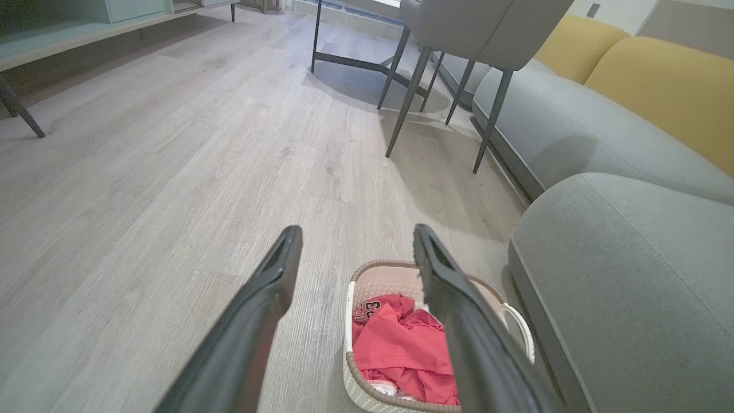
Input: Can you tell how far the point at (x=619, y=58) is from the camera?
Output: ~150.8 centimetres
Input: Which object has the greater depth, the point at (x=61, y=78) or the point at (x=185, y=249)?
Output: the point at (x=61, y=78)
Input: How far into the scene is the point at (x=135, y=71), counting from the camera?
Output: ~123.2 centimetres
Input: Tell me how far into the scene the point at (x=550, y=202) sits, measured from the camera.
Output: ~62.6 centimetres
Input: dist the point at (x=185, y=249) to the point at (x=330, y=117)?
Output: ~85.0 centimetres
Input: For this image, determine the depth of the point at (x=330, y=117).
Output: ~128.6 centimetres
